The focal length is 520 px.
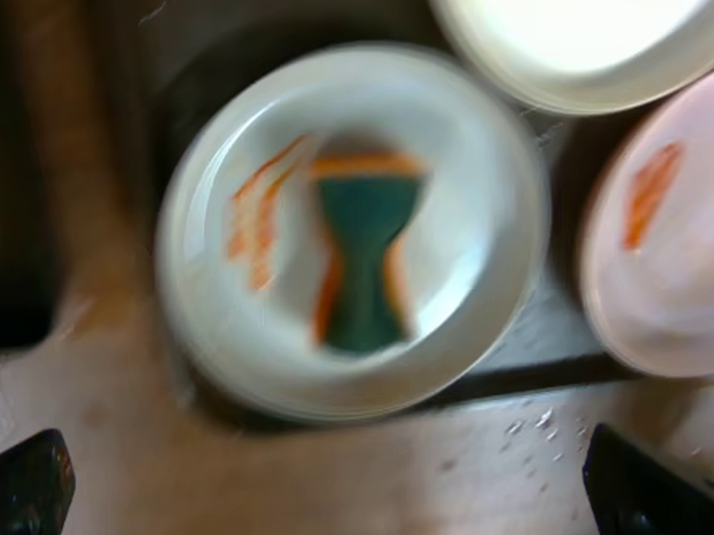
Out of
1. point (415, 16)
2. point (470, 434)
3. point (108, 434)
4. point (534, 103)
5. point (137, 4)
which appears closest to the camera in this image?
point (137, 4)

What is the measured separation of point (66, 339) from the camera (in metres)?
0.260

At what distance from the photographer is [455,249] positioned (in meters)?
0.288

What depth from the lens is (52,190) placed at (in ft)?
0.765

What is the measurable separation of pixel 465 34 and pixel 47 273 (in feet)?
0.755

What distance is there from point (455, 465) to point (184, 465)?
174mm

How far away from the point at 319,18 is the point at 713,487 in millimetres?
224

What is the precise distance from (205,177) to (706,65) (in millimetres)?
253

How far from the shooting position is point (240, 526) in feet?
1.081

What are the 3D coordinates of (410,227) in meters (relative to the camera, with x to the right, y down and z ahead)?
(0.028, -0.021, 0.278)

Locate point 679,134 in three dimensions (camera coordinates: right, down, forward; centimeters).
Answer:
(17.3, -7.2, 28.6)

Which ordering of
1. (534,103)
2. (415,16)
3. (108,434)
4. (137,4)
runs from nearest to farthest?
(137,4), (415,16), (534,103), (108,434)

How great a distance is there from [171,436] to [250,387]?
0.063 m

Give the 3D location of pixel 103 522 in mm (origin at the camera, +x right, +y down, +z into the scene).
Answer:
(-154, 155, 306)

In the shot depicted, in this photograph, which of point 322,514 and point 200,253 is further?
point 322,514

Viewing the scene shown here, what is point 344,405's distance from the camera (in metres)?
0.294

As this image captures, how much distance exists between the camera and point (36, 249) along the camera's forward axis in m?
0.241

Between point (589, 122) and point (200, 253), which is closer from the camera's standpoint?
point (200, 253)

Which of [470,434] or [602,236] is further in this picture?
[470,434]

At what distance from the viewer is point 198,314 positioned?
25.7 cm

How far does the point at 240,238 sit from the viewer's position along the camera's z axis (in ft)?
0.851

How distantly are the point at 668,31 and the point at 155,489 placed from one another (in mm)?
376

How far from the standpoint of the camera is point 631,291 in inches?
12.62
